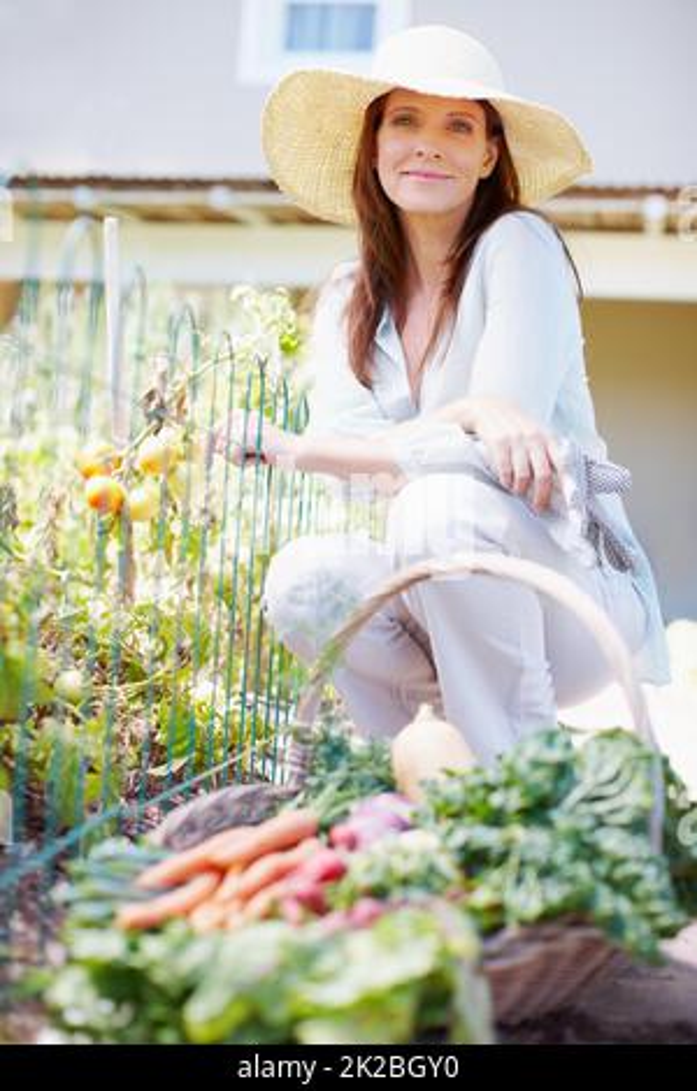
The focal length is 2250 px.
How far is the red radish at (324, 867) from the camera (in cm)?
228.7
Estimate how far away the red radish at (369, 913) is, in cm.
216.7
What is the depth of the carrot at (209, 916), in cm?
223.2
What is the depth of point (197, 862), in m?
2.290
